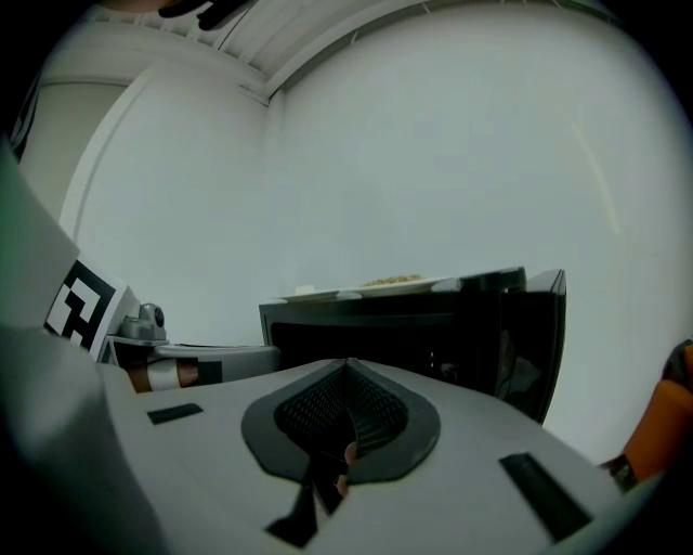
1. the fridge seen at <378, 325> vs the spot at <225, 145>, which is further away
the spot at <225, 145>
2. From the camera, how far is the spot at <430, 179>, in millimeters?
429 mm
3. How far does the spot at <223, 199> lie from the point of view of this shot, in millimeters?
660 mm
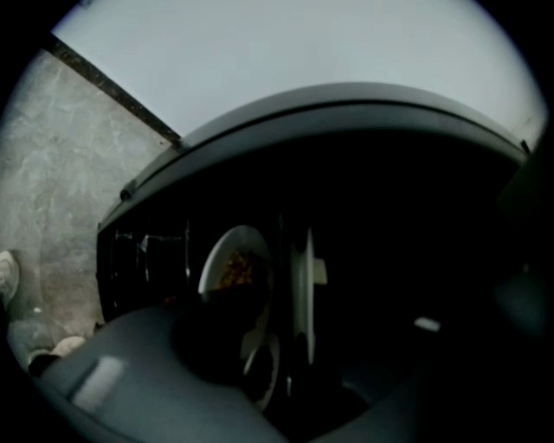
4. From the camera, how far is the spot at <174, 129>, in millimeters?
469 mm
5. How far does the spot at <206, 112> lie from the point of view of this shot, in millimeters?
438 mm
